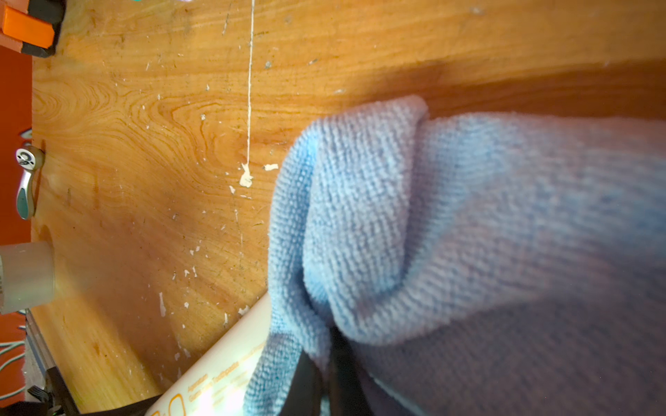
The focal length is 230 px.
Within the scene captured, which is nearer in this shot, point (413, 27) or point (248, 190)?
point (413, 27)

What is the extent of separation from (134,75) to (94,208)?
0.706 ft

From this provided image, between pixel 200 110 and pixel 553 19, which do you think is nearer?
pixel 553 19

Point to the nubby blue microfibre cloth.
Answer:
(469, 234)

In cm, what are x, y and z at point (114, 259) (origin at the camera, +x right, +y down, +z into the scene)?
(-28.0, 7.1, 30.9)

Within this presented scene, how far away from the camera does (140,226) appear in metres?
0.256

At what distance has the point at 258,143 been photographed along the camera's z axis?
15.0 centimetres

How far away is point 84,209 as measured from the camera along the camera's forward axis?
1.184 ft

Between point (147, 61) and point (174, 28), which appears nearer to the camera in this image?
point (174, 28)

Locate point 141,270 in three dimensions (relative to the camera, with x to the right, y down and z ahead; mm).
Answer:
(-211, 72, 266)

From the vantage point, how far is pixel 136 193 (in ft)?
0.838

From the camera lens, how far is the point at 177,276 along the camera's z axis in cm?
21.7

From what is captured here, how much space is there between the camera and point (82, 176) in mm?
353

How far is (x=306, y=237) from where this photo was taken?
8.6 centimetres

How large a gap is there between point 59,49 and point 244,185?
0.454 m

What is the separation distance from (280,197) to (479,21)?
0.097m

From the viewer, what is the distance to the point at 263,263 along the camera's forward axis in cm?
14.9

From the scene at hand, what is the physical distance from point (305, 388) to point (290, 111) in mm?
122
